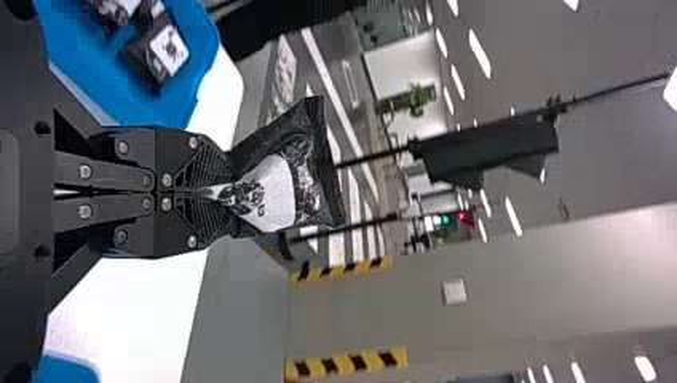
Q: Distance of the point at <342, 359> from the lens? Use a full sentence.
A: The point at <342, 359> lies at roughly 2.16 m from the camera.
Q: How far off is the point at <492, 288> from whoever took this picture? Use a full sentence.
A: The image puts the point at <492, 288> at a depth of 2.11 m.
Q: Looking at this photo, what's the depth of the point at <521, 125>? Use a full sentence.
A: The point at <521, 125> has a depth from the camera of 1.89 m.
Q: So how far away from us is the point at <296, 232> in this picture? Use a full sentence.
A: The estimated depth of the point at <296, 232> from the camera is 2.98 m.
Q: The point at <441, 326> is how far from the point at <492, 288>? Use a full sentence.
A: The point at <492, 288> and the point at <441, 326> sit about 0.39 m from each other.
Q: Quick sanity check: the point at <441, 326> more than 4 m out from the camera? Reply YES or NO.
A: NO.
